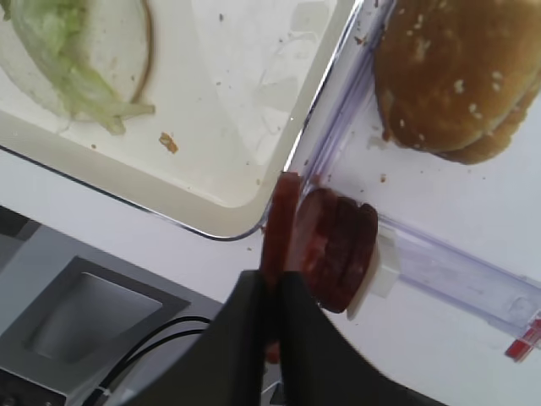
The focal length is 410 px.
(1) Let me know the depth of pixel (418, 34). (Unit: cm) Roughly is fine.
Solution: approx. 14 cm
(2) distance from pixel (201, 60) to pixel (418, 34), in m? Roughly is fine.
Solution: approx. 0.12 m
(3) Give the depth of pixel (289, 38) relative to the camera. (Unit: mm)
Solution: approx. 217 mm
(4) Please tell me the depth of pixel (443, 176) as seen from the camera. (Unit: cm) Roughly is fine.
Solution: approx. 23 cm
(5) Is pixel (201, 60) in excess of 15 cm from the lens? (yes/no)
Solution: yes
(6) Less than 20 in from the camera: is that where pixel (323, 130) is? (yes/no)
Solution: yes
